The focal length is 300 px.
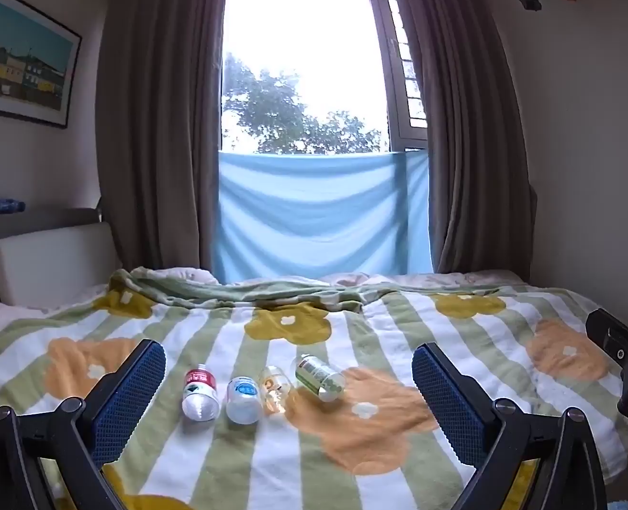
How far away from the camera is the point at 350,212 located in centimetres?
136.0

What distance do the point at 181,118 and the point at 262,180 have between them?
0.460m

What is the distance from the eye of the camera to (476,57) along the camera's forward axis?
0.937 metres

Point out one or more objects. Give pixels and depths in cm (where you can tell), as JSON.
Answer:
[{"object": "flowered blanket", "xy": [290, 468]}, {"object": "green-labelled cup", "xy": [319, 377]}, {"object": "blue cloth", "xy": [318, 214], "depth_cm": 134.0}, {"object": "blue-labelled cup", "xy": [243, 399]}, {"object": "yellow-printed cup", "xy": [275, 389]}, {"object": "red-labelled cup", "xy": [199, 392]}]

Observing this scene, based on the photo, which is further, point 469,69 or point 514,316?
point 469,69

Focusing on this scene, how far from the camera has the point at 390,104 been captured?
1228mm

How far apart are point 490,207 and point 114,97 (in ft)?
6.079

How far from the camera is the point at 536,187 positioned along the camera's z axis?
1.086 m

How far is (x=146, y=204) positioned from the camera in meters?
1.145

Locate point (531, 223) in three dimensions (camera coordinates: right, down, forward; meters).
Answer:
(1.096, -0.165, 1.176)

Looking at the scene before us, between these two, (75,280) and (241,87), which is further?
(241,87)

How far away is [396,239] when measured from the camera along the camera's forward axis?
1.423m

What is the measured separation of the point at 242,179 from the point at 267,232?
0.270 m

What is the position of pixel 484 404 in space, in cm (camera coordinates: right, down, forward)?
(4.8, 4.0, 6.4)

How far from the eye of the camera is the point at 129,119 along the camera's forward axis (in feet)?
3.405

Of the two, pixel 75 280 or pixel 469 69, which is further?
pixel 469 69

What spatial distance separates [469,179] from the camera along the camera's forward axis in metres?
1.165

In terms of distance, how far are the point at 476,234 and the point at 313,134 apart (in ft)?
2.973
